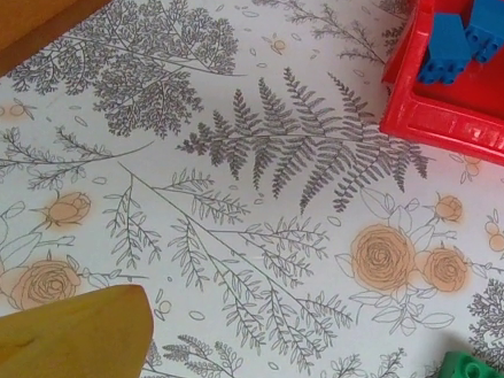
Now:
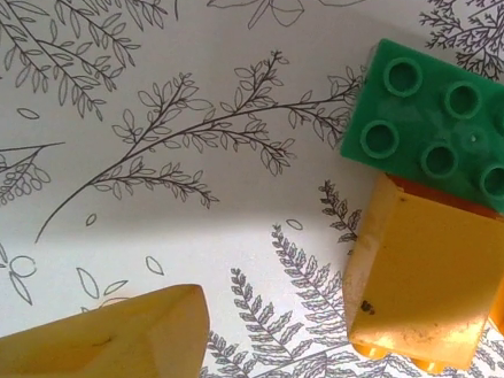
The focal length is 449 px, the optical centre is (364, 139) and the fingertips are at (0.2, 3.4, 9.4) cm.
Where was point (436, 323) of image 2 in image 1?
out of view
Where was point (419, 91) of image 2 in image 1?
out of view
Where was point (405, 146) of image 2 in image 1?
out of view
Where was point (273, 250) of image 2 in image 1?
out of view
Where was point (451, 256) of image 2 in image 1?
out of view
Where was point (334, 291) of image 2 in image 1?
out of view
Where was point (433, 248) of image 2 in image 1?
out of view
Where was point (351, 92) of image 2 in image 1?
[435, 375]
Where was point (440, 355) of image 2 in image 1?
out of view
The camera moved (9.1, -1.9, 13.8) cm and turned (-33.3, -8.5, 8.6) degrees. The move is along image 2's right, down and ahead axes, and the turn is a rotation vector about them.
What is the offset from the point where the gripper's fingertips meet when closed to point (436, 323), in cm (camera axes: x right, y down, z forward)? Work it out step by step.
Same point in image 1: out of view, so can't triangulate
Estimated depth ≈ 10.7 cm
Right of the camera = (x - centre x) × depth / focal length = (436 - 364) × 10.7 / 449 = 1.7 cm
Down from the camera = (y - centre y) × depth / focal length = (323 - 139) × 10.7 / 449 = 4.4 cm
From the fingertips = (right, down, depth) - fingertips = (1.7, 4.4, 10.7) - (0.2, 3.4, 9.4) = (1.5, 1.0, 1.3) cm
Between the fingers? maybe
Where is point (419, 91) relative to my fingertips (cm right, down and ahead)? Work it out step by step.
Same point in image 1: out of view, so can't triangulate
Estimated depth ≈ 11.2 cm
Right of the camera = (x - centre x) × depth / focal length = (419 - 364) × 11.2 / 449 = 1.4 cm
Down from the camera = (y - centre y) × depth / focal length = (91 - 139) × 11.2 / 449 = -1.2 cm
From the fingertips = (right, down, depth) - fingertips = (1.4, -1.2, 11.2) - (0.2, 3.4, 9.4) = (1.2, -4.6, 1.8) cm
Between the fingers? no
